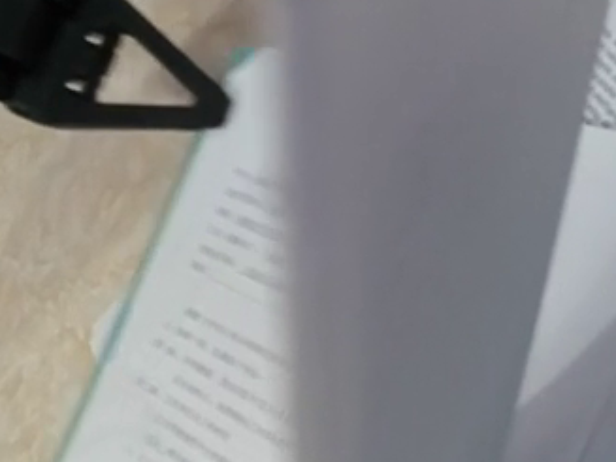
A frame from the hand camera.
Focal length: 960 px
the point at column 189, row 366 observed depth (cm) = 41
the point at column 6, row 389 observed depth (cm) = 50
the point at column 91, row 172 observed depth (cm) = 52
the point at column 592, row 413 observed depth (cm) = 28
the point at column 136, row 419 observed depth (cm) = 42
